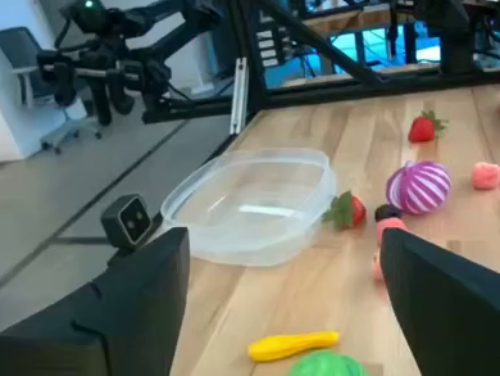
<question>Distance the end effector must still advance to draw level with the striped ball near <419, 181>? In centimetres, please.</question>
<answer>26.7 centimetres</answer>
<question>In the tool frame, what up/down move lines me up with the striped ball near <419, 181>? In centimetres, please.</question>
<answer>8.7 centimetres down</answer>
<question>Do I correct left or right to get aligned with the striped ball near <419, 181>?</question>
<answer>Right</answer>
